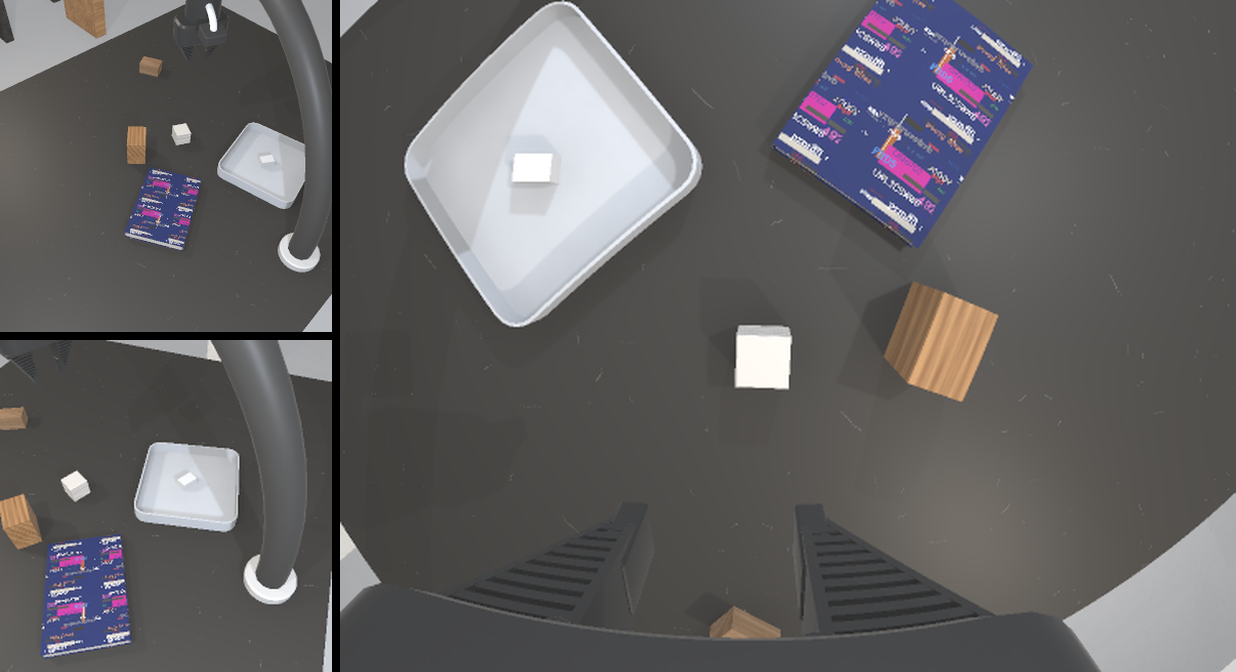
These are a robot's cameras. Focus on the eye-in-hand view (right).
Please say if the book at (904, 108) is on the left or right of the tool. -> right
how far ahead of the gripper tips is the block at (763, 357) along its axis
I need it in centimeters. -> 23.9 cm
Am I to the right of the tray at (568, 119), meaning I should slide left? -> yes
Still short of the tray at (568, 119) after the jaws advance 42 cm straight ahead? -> no
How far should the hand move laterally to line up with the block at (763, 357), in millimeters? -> right by 13 mm
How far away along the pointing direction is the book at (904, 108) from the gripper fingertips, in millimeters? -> 256 mm
